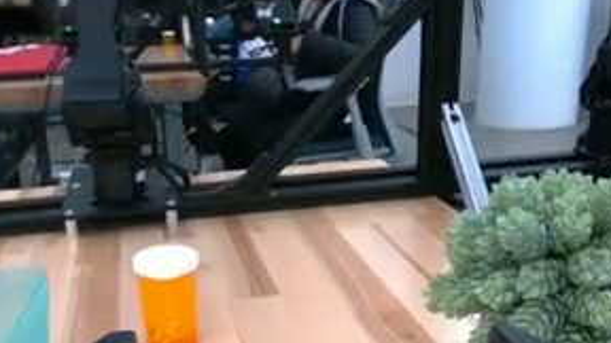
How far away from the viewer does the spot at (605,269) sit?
32.9 cm
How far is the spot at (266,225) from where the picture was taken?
73.5 cm
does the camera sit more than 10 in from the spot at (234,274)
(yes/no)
yes
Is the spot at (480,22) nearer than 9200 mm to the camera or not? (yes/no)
yes
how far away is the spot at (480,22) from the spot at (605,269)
412.2 cm
